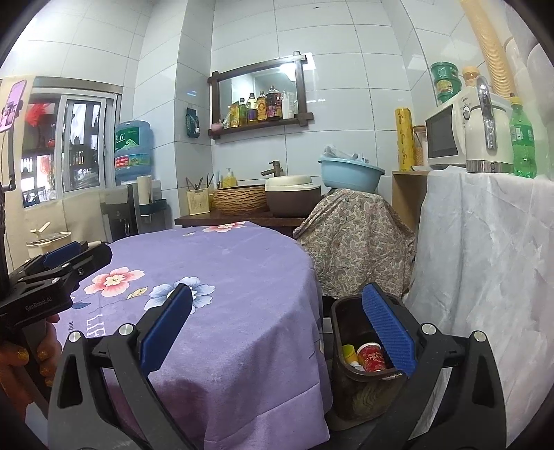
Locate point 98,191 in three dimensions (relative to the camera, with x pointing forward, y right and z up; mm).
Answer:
(1045, -1202, 219)

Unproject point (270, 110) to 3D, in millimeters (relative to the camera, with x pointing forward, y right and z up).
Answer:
(1208, -41, 718)

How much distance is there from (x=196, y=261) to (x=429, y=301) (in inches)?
25.58

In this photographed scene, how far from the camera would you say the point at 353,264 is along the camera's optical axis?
894 millimetres

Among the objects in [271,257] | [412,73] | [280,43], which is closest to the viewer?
[271,257]

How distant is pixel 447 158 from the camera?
0.579 m

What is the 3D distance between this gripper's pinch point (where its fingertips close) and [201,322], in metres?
0.213

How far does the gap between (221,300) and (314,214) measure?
66.4 centimetres

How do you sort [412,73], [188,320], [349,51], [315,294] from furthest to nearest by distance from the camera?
[349,51], [412,73], [315,294], [188,320]

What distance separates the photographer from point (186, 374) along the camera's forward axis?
178 mm

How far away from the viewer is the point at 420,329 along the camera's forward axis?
63 millimetres

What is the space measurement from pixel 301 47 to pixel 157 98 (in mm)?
1086

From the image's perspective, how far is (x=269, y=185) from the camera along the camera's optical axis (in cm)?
96.5

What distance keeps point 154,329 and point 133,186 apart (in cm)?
125.7

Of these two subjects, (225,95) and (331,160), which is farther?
(225,95)

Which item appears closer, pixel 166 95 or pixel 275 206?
pixel 275 206

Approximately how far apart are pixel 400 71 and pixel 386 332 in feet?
5.279

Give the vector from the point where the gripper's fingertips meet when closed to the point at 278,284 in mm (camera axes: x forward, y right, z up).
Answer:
(252, 2, -75)

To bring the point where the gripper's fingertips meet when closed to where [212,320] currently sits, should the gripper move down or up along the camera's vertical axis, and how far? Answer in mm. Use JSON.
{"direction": "down", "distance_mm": 105}

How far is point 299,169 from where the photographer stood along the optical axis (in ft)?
4.472

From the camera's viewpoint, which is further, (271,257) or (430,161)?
(430,161)

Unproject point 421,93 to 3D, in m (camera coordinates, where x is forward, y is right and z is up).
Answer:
(0.837, 0.827, 0.752)

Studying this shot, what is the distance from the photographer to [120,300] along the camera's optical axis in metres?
0.308

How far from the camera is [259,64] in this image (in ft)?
3.975

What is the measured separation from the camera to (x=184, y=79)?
111.8 cm

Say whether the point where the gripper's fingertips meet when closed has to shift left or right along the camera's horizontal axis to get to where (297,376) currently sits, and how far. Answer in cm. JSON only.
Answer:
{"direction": "right", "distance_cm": 2.8}

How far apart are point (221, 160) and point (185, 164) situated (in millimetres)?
328
